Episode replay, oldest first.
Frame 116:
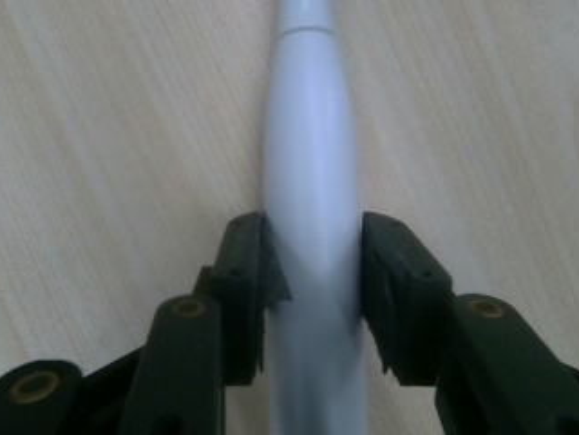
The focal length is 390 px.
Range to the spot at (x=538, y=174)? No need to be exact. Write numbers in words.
Thirteen centimetres.

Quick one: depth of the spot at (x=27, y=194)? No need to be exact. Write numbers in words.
Eleven centimetres.

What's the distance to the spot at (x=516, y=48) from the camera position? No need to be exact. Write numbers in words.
Thirteen centimetres.

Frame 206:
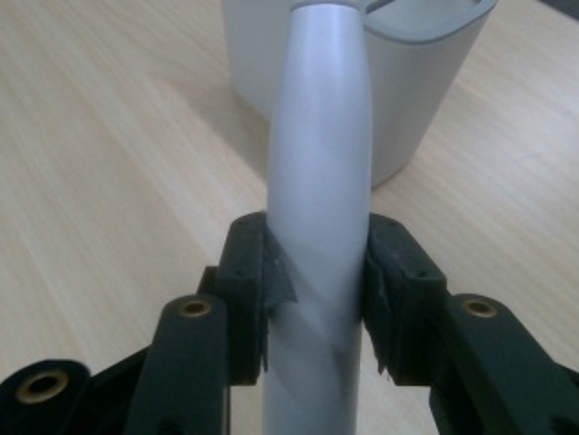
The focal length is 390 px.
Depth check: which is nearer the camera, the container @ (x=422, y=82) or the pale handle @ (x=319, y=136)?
The pale handle.

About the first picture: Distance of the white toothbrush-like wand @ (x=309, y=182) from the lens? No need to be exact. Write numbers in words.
Nine centimetres.

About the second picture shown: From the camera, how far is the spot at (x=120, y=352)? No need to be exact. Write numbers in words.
Twenty centimetres.

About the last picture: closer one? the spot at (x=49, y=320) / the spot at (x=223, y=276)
The spot at (x=223, y=276).

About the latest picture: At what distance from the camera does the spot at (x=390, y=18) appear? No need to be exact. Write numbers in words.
Nineteen centimetres.

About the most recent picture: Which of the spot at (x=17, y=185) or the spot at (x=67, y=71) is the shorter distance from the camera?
The spot at (x=17, y=185).

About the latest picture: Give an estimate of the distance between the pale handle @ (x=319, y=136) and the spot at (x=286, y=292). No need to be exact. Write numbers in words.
Three centimetres.

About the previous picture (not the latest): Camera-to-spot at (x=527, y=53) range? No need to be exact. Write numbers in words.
Thirteen centimetres.

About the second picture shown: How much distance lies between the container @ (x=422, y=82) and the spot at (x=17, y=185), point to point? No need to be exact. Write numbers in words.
Twenty-five centimetres.

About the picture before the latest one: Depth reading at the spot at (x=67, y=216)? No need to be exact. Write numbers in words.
Eleven centimetres.

